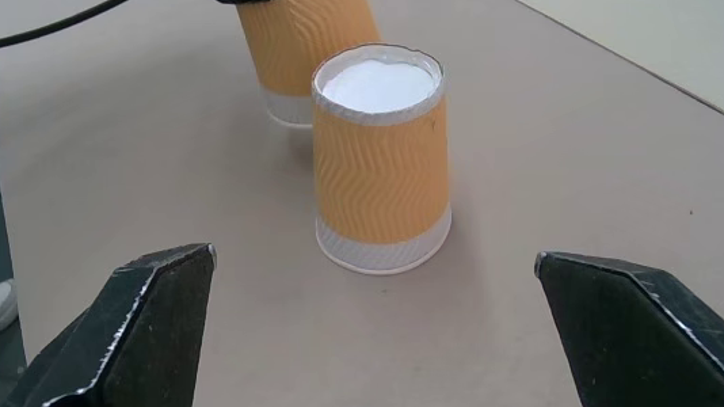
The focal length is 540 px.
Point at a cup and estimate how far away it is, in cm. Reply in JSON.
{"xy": [380, 147], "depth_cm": 21.9}
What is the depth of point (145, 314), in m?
0.069
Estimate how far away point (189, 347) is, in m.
0.086
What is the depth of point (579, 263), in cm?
8.9
